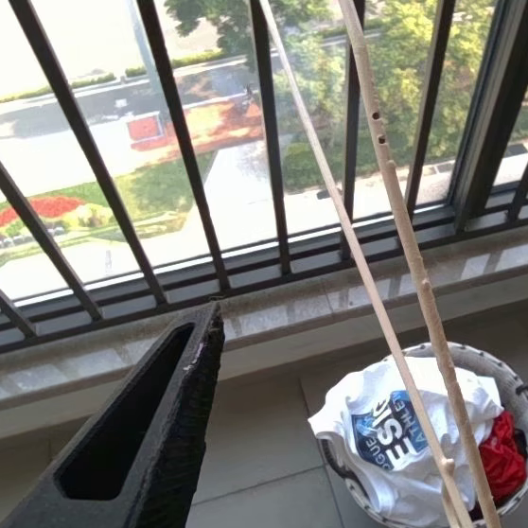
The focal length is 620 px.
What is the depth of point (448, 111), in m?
1.054
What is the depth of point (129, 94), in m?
0.807
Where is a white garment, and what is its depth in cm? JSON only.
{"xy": [367, 424], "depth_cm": 108.6}
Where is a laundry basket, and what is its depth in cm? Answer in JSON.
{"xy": [522, 414], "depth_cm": 116.1}
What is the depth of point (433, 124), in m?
1.059
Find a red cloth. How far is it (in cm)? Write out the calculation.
Position in the image: (497, 450)
Edge pixels: (493, 423), (512, 493)
Size in pixels = √((512 − 493)² + (493 − 423)²) = 73 px
Real size ≈ 12.5 cm
Depth = focal length × real size ÷ size in pixels = 620 × 12.5 ÷ 73 = 106.2 cm
